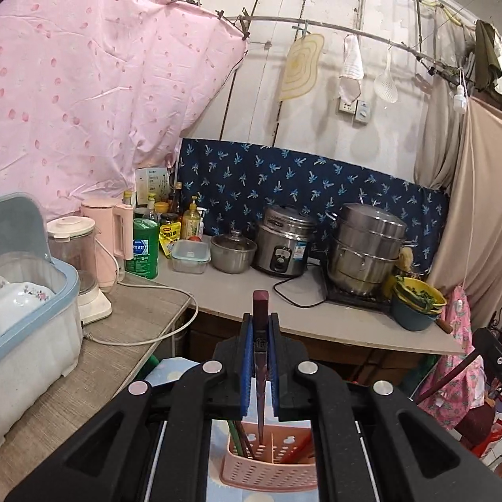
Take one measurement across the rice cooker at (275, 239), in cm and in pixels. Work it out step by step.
True size: about 21.8 cm
Edge pixels: (257, 235), (309, 247)
Apparent size = sqrt((309 - 257)^2 + (247 - 235)^2) = 53 px
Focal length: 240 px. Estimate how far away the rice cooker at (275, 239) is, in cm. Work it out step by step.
Distance from the camera = focal length * true size / apparent size = 240 * 21.8 / 53 = 98.7 cm
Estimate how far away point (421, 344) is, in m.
0.701
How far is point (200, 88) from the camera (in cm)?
94.1
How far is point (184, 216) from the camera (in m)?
1.053
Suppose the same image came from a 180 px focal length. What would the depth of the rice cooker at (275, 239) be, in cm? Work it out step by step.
Distance from the camera = focal length * true size / apparent size = 180 * 21.8 / 53 = 74.0 cm
